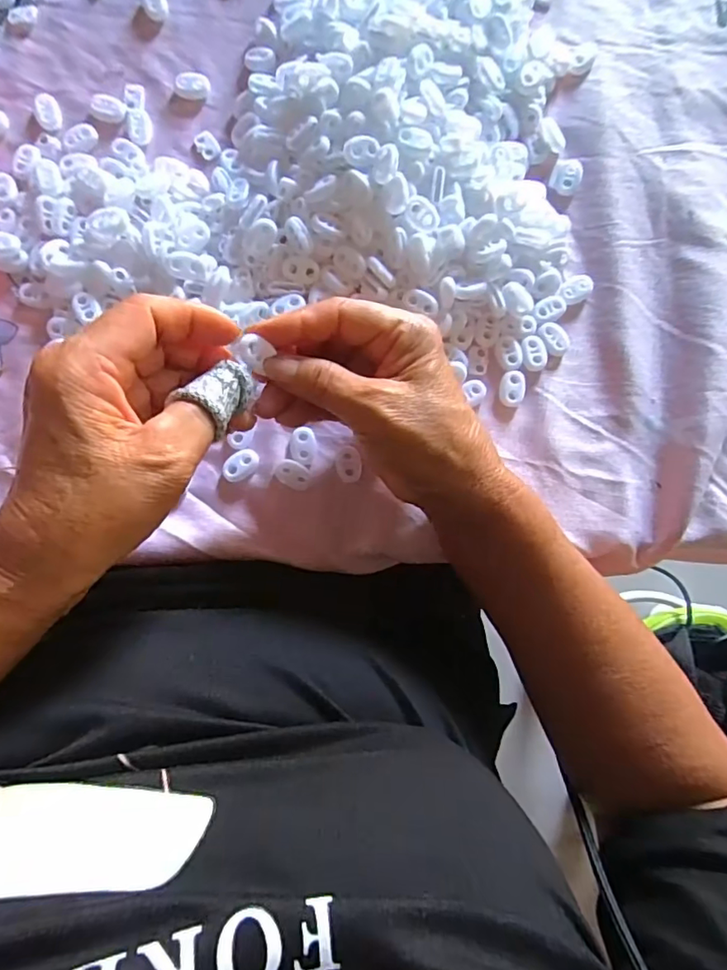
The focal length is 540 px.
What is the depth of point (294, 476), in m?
0.320
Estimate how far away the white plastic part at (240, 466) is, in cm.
32.4
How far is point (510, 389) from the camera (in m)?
0.333
